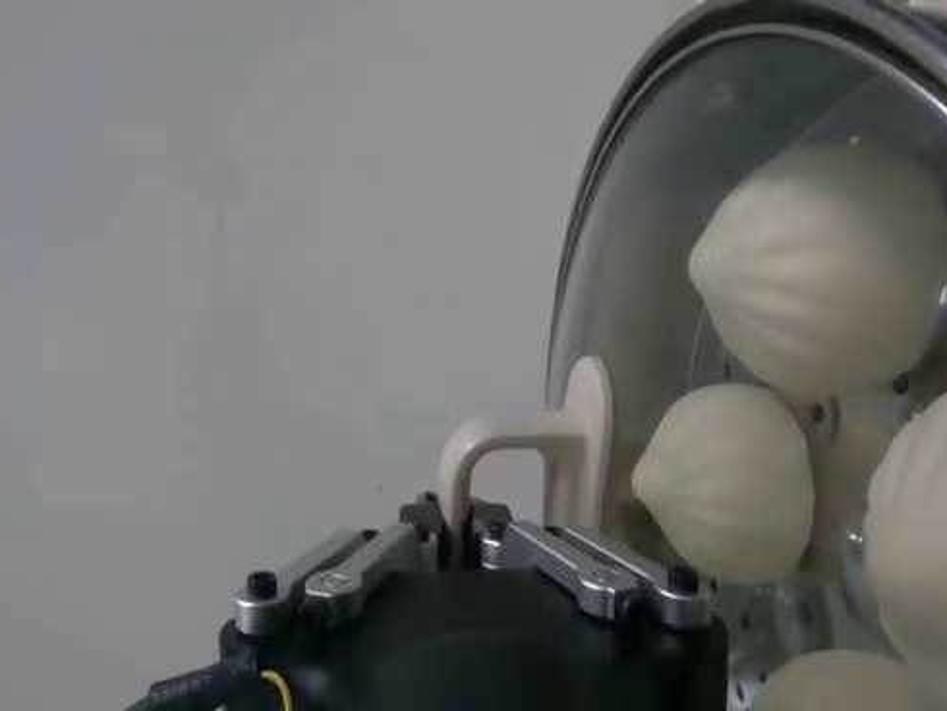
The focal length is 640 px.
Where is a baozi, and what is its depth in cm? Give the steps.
Position in the image: (719, 474)
Edges: (667, 535), (803, 436)
Size in pixels = √((803 − 667)² + (535 − 436)²) = 168 px
Actual size ≈ 6.3 cm
Depth = focal length × actual size / size in pixels = 640 × 6.3 / 168 = 24.0 cm
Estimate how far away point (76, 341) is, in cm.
51.4
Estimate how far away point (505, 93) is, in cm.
51.5
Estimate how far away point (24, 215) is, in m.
0.505
